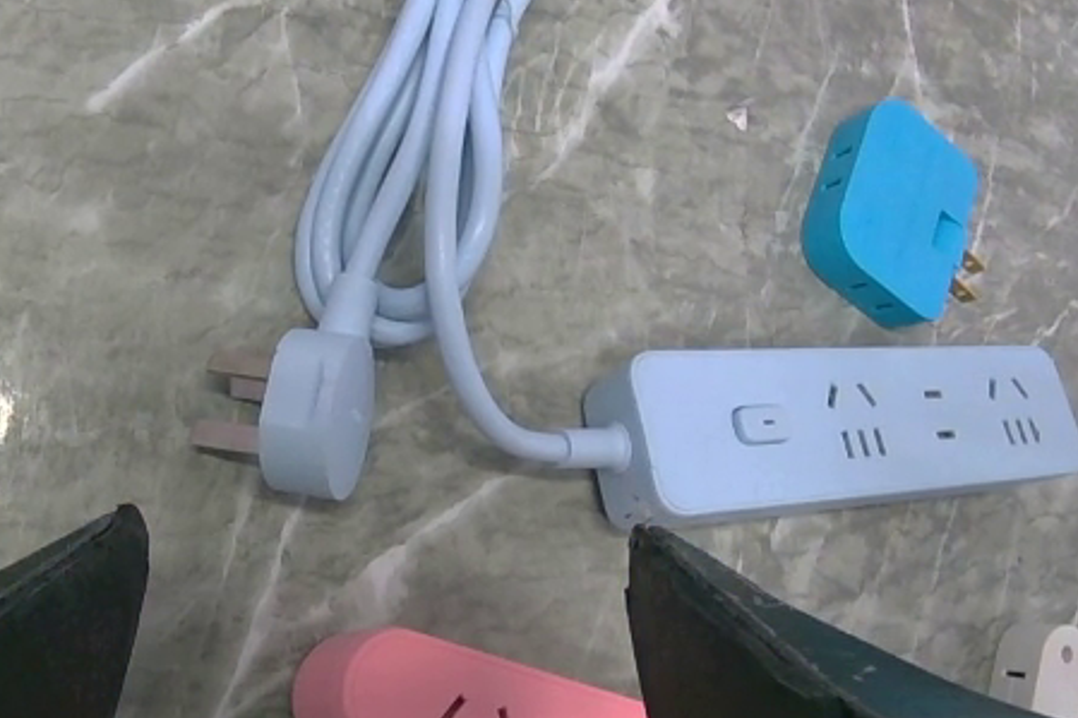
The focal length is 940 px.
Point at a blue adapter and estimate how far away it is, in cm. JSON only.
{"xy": [894, 212], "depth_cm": 29.9}
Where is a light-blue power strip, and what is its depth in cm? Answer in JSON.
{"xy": [834, 423], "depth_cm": 25.8}
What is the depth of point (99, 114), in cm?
21.5
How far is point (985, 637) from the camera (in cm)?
32.2
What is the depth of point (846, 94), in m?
0.319
